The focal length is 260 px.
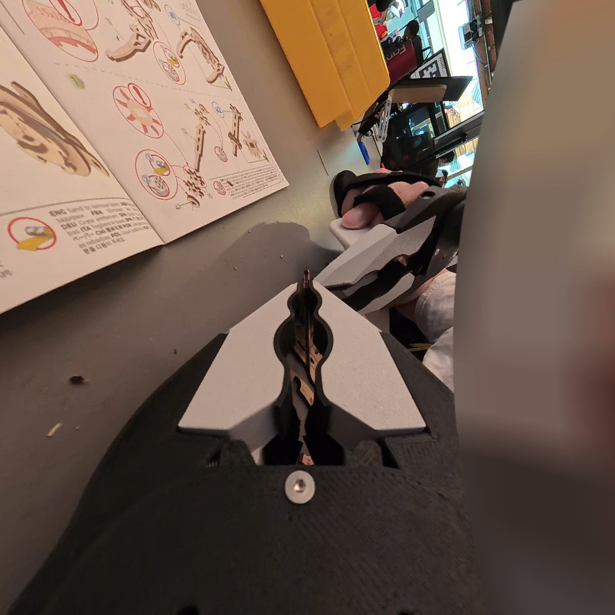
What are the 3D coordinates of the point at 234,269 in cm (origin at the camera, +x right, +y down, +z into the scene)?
(-4.3, -2.2, 15.2)

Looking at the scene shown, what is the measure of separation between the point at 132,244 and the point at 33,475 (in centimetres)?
7.1

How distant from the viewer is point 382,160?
7.452ft

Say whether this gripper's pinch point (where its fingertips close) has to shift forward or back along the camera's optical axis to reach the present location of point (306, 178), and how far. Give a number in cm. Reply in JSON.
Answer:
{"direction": "forward", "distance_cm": 13.1}

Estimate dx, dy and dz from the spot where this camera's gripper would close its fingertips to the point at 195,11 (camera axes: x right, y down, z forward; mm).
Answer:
(-79, -196, 30)

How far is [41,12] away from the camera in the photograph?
0.318 ft

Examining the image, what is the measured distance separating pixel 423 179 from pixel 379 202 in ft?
0.24

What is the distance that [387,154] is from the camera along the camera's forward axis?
7.362ft

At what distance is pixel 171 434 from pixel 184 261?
84 mm

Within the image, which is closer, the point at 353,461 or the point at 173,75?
the point at 353,461

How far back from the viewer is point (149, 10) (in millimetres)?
146

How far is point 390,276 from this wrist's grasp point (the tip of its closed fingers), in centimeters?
9.1

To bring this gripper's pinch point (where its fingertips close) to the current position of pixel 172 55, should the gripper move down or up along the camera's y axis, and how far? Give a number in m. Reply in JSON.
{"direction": "up", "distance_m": 0.135}

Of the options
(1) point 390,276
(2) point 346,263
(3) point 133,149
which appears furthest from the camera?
(1) point 390,276

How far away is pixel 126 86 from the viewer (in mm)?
120

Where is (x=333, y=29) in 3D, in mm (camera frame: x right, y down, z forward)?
(30, -318, 295)

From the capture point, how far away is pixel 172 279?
117 mm

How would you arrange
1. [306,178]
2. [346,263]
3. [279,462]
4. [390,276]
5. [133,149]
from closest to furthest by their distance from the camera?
[133,149] < [279,462] < [346,263] < [390,276] < [306,178]

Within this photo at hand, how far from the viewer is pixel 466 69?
478.5 centimetres

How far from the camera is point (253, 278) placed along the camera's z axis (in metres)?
0.16

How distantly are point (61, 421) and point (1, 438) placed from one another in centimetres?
1.1

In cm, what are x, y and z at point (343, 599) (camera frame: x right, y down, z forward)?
(0.5, 4.3, 3.8)

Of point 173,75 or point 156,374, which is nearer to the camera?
point 156,374

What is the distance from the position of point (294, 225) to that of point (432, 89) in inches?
46.94

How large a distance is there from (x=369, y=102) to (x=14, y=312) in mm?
403

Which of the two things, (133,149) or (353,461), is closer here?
(353,461)

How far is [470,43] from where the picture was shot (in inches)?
182.14
